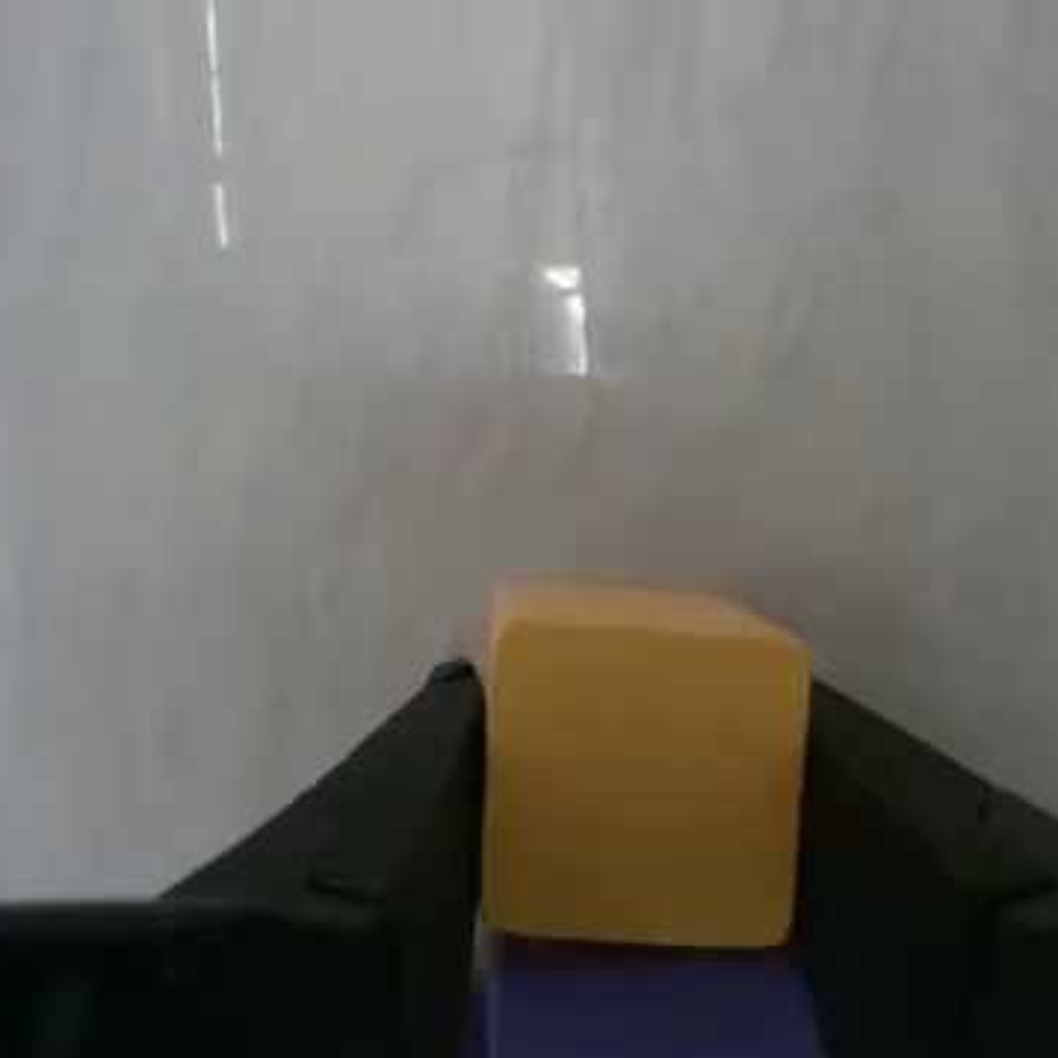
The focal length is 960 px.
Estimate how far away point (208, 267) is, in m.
0.109
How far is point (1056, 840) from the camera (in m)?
0.066
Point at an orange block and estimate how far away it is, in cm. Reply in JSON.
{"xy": [651, 684], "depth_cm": 8.5}
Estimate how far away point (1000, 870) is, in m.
0.062
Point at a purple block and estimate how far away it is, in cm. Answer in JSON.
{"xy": [592, 1006], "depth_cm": 8.9}
